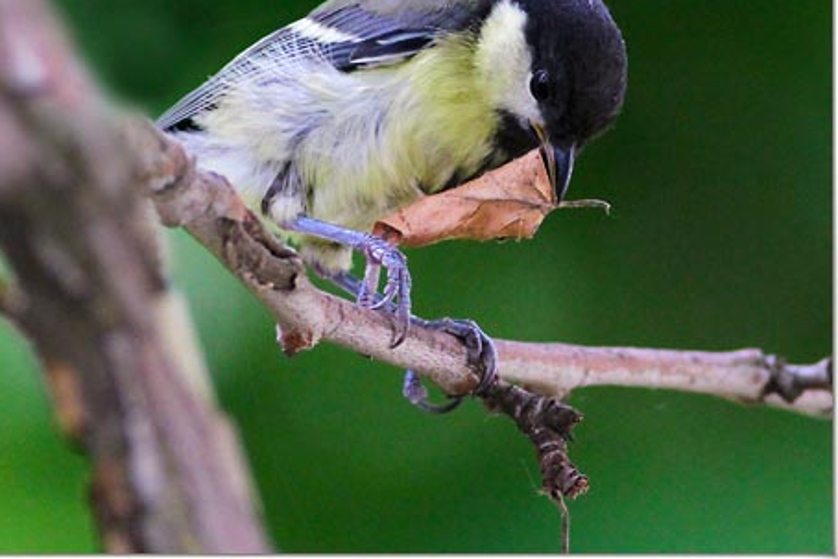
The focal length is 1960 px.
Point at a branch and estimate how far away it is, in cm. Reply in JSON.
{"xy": [440, 347], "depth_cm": 30.0}
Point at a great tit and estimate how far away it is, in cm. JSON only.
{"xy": [384, 113], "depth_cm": 31.3}
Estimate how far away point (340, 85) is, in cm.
31.6
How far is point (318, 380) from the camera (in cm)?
34.6
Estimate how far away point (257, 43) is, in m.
0.335
